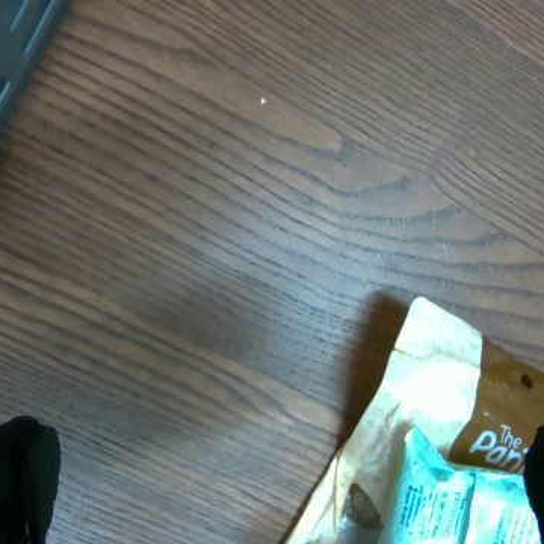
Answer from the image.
Query: What about the green packet, within 300 mm of the jaw tips?
Options: Yes | No
Result: Yes
Query: Given the gripper's current pointing direction, how far ahead of the fingertips is the snack pouch at (458, 392)?
Options: 102 mm | 51 mm
Result: 102 mm
Query: How much do the fingers need to go left or right to get in line with the snack pouch at (458, 392)?
Options: left 77 mm | right 77 mm
Result: right 77 mm
